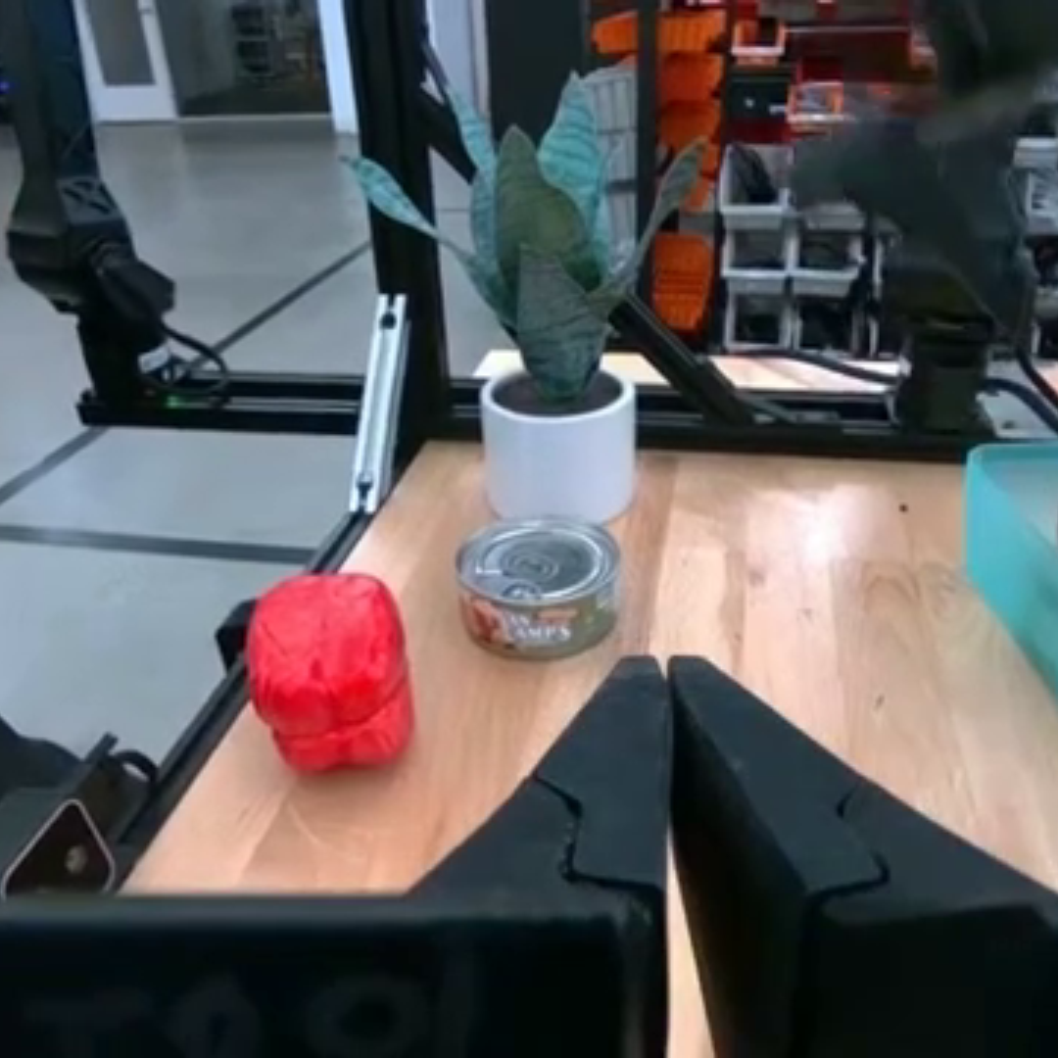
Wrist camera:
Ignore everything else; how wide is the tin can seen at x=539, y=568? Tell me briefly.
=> The real-world width of the tin can seen at x=539, y=568 is close to 7.9cm.
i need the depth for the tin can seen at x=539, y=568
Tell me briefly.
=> The range from the camera to the tin can seen at x=539, y=568 is 47.5cm.
